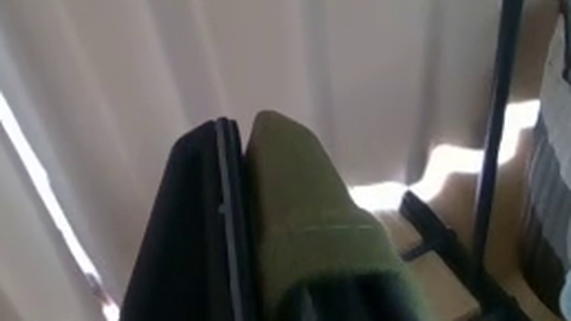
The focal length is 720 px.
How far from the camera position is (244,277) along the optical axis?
0.400ft

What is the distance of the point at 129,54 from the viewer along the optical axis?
2.880 feet

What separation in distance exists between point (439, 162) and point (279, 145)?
1190mm

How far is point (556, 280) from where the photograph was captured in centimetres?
115.8

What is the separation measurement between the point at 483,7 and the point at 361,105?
220mm

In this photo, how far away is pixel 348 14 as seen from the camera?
98.4cm

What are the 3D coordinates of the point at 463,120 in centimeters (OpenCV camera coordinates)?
(29.1, -6.5, 125.5)

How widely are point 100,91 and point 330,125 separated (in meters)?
0.379

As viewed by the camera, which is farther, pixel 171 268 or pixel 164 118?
pixel 164 118

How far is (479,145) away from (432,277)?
249 mm

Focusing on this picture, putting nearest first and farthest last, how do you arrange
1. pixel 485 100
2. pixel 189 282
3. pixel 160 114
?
pixel 189 282 → pixel 160 114 → pixel 485 100

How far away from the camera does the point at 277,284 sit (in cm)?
12.0

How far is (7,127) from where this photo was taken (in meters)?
0.869

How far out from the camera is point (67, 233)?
3.399ft

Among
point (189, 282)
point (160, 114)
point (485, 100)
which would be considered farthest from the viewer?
point (485, 100)

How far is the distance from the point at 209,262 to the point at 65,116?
0.815 m

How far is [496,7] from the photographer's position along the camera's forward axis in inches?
43.41

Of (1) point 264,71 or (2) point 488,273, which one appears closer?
(1) point 264,71

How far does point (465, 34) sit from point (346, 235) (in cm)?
103.6

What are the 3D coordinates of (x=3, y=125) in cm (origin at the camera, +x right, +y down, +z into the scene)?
(-35.2, -4.4, 86.4)

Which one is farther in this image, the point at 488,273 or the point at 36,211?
the point at 488,273

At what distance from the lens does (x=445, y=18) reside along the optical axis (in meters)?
1.073

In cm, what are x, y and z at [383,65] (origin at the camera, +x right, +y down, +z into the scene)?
(13.9, -13.8, 108.2)
